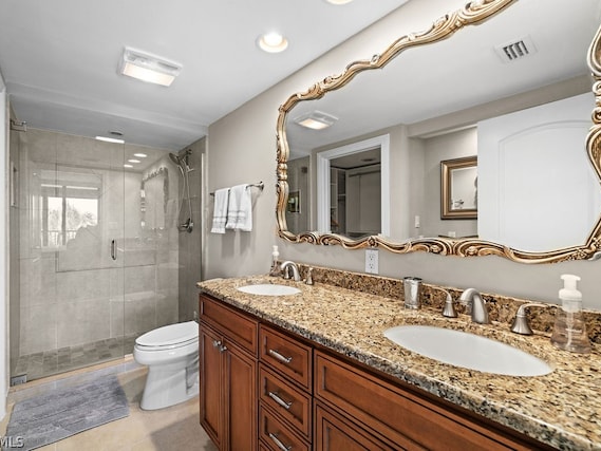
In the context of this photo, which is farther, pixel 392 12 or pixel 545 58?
pixel 392 12

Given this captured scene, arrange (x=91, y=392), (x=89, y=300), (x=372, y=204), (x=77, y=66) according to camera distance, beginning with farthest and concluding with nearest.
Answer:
(x=89, y=300) → (x=91, y=392) → (x=77, y=66) → (x=372, y=204)

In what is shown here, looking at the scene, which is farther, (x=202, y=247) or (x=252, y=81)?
(x=202, y=247)

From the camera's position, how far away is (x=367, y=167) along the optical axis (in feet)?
5.16

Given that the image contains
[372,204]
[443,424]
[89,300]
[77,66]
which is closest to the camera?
[443,424]

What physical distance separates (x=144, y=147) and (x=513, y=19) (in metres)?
3.26

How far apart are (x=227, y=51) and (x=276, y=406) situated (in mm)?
1809

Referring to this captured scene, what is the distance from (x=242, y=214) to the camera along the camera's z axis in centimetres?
229

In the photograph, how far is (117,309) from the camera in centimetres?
309

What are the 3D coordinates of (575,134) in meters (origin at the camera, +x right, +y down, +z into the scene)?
(0.86, -0.29, 1.00)

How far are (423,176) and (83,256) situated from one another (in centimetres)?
316

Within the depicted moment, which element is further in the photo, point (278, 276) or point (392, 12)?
point (278, 276)

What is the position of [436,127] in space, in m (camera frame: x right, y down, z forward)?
(0.57, -0.41, 1.32)

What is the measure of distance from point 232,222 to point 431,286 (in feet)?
4.99

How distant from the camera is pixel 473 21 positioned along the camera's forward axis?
3.88ft

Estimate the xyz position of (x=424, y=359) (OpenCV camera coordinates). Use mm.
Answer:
(312, 341, 792)

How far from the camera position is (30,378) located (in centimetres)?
240

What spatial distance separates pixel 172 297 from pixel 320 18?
3.11m

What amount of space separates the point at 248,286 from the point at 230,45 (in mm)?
1370

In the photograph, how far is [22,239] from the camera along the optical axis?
8.57ft

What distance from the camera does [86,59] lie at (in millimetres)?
1765

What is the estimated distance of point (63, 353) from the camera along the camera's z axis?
276 centimetres

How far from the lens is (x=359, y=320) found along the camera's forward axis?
111 centimetres
